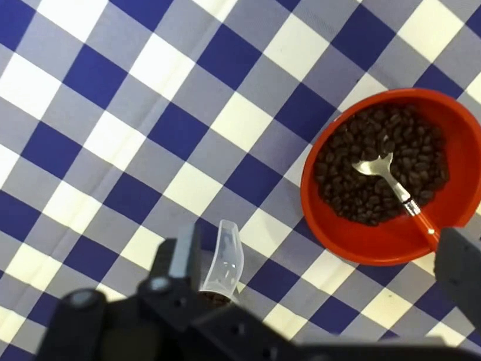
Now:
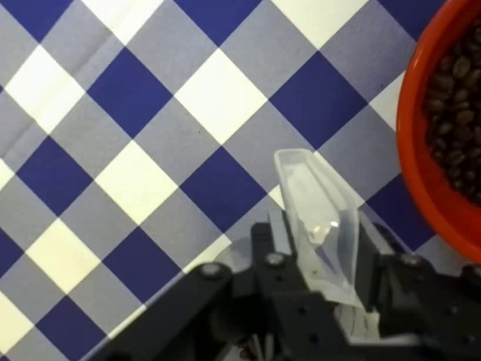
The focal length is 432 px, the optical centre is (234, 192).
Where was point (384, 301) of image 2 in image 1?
on the gripper
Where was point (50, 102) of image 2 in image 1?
[77, 212]
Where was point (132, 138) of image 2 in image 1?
[140, 223]
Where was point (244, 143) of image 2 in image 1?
[213, 212]
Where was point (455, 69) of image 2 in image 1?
[326, 158]
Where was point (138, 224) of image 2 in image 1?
hidden
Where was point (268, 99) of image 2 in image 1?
[223, 185]
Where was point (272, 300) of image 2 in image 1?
on the gripper
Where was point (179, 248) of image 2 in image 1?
hidden
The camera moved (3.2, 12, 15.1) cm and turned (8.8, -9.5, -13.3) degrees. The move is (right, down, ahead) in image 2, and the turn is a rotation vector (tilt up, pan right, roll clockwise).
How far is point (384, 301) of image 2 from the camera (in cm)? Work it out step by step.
Match in image 1: it moves with the camera, so can't triangulate
Depth: about 13.6 cm
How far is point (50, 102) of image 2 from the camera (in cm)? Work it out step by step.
Match in image 1: (77, 212)
Lens distortion: small
Corrected for the turn = (77, 212) rotated by (-8.8, 9.5, 13.3) degrees = (144, 249)
Disparity in y = 249 - 102 = 147 px
Pixels from centre = 249 - 192 = 57 px
Depth = (focal length * move down - pixels from centre * move ahead) / disparity = (432 * 12 - 57 * 15.1) / 147 = (5184 - 860.7) / 147 = 4323.3 / 147 = 29.4 cm
